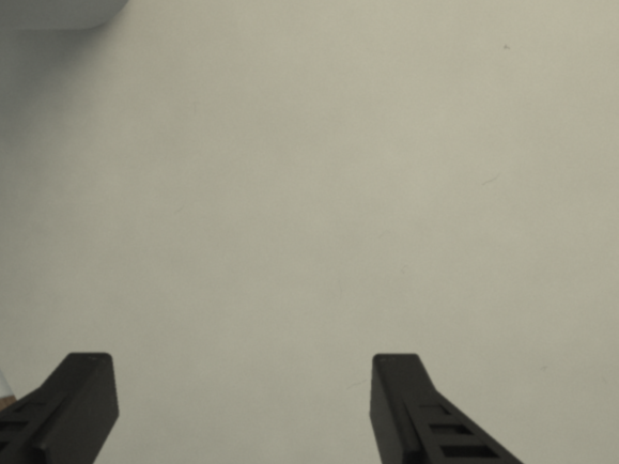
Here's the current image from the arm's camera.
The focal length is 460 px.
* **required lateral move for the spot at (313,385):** right
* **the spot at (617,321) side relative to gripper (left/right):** right
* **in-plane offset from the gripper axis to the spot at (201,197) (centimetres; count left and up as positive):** [2.6, 2.0]
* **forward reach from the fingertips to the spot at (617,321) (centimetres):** 10.1
